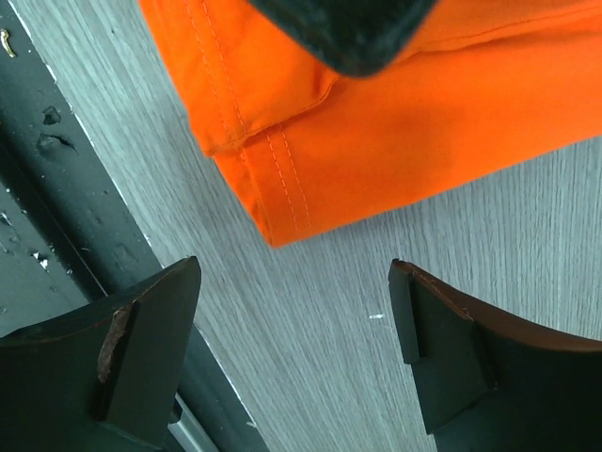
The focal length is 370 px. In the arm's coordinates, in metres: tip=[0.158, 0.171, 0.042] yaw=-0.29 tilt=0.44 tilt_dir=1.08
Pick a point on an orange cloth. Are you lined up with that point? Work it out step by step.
Orange cloth: pixel (494, 87)
Going straight down, the gripper lands at: (290, 234)
Offset right in the image ≈ 0.079 m
Offset up in the image ≈ 0.068 m
Image right, in the arm's axes = (cos(yaw), sin(yaw)) = (cos(-0.29), sin(-0.29)) = (0.958, -0.286)
Image up, in the arm's axes = (-sin(yaw), cos(yaw)) = (0.286, 0.958)
Move = offset right × image right + offset up × image up = 0.079 × (0.958, -0.286) + 0.068 × (0.286, 0.958) = (0.095, 0.043) m
Goal = tip + move = (0.158, 0.171) + (0.095, 0.043) = (0.253, 0.214) m
Length of the move = √(0.095² + 0.043²) = 0.104 m
Lined up (within 0.02 m)? 0.104 ≥ 0.02, so no
